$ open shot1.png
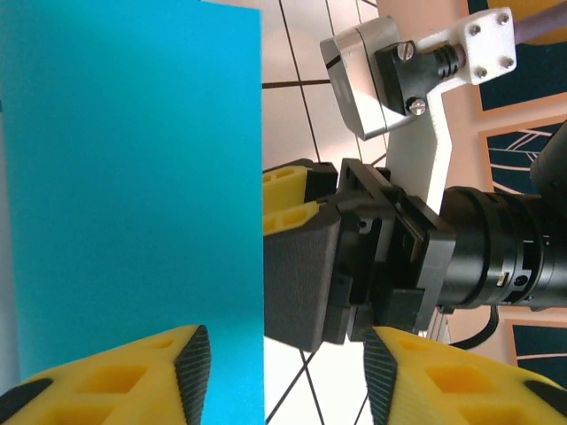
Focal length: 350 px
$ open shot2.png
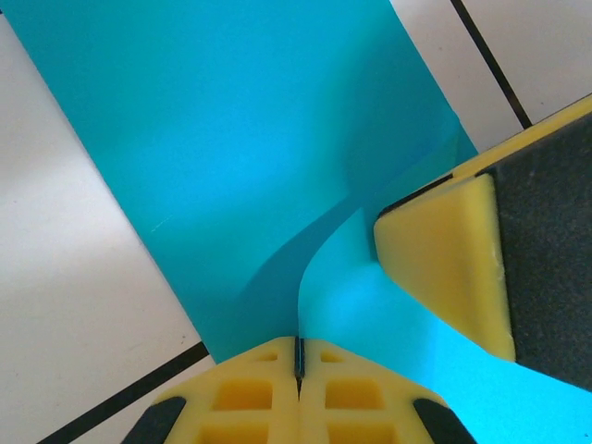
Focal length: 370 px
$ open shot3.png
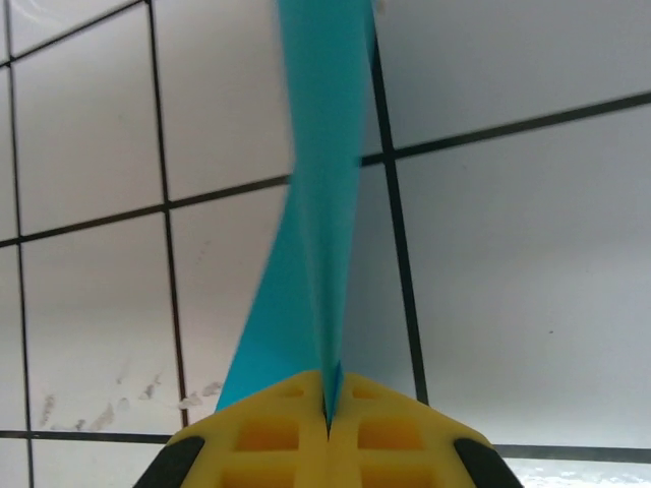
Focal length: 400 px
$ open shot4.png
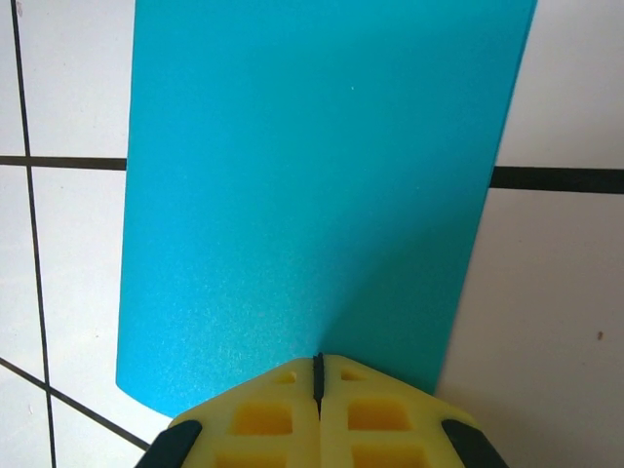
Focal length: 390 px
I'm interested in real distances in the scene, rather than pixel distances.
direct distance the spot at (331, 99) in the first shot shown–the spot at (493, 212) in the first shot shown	22.2 cm
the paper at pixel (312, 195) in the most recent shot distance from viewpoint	9.0 cm
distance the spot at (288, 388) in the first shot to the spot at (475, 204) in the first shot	16.9 cm
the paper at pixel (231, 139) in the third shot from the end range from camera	9.9 cm
